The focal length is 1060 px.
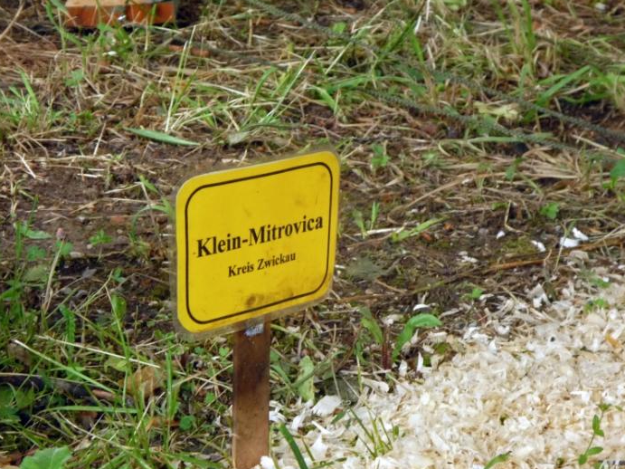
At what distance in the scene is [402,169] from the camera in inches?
110

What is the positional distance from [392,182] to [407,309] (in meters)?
0.53

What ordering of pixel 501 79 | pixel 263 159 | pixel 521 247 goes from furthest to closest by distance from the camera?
1. pixel 501 79
2. pixel 521 247
3. pixel 263 159

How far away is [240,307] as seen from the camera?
1660 millimetres

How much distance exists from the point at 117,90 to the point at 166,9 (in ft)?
1.38

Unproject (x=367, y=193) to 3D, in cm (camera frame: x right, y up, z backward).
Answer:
(14, 10, -269)

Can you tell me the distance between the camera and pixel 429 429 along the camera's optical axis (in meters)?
1.94

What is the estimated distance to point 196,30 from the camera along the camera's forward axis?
3342 millimetres

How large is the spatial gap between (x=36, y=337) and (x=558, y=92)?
5.77 feet

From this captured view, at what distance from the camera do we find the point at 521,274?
7.87 ft

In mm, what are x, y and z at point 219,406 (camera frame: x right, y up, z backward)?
(-177, -325, -2011)

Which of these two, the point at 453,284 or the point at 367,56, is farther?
the point at 367,56

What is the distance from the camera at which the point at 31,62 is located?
3.18 meters

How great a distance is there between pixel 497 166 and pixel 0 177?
1.28 meters

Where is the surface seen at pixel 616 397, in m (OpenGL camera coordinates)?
(0.58, -0.31, -2.02)

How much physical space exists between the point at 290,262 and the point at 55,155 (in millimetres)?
1277

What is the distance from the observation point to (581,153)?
9.28 ft

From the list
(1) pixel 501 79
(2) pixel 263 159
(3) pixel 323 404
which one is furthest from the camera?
(1) pixel 501 79

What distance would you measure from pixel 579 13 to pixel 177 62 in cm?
140

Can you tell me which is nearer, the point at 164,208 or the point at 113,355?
the point at 113,355

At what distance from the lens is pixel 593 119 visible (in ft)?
10.0

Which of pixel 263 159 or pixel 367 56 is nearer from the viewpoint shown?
pixel 263 159

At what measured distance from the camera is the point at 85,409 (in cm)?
193
